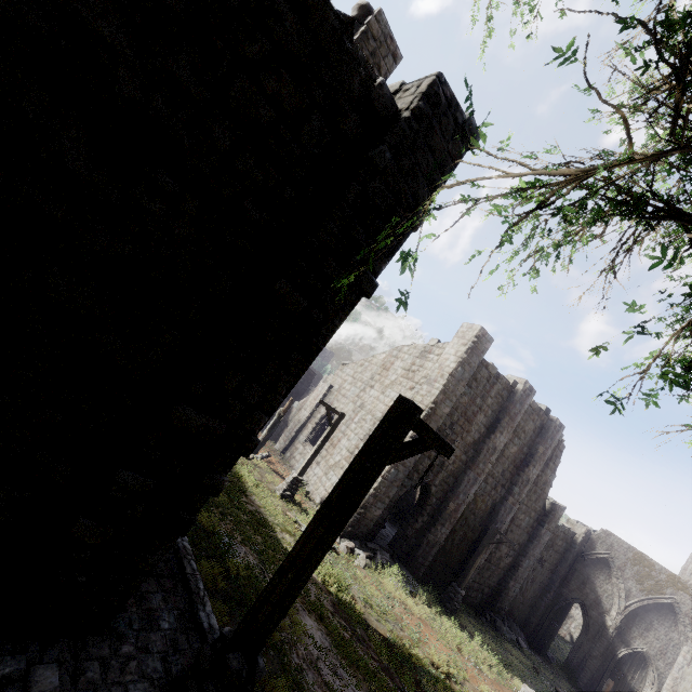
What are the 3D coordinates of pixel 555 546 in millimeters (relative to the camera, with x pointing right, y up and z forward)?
(15013, -14393, 24828)

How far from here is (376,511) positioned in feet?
54.4

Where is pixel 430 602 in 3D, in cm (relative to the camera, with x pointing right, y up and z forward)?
(381, -1154, 1555)

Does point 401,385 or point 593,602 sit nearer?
point 401,385

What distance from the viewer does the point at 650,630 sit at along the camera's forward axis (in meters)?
23.2

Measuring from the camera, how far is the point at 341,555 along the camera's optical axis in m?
14.1

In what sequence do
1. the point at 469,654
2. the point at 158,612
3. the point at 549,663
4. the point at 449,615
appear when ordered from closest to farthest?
the point at 158,612
the point at 469,654
the point at 449,615
the point at 549,663

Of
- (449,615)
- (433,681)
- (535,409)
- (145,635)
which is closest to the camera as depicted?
(145,635)

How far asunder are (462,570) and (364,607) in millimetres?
11574

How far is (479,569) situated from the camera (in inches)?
819

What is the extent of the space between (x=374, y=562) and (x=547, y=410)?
1406 centimetres

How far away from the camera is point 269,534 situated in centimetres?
1183

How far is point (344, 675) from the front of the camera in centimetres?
786

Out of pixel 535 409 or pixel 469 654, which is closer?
pixel 469 654

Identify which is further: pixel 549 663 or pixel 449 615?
pixel 549 663

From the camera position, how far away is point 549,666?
22.7 metres

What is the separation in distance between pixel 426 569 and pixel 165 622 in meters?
17.9

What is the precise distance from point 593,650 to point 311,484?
902 inches

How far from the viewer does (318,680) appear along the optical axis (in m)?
7.20

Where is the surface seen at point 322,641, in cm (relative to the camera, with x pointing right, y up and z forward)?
(-57, -722, 845)

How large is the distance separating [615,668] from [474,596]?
11647mm

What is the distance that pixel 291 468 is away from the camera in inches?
886

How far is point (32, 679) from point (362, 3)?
14.2m
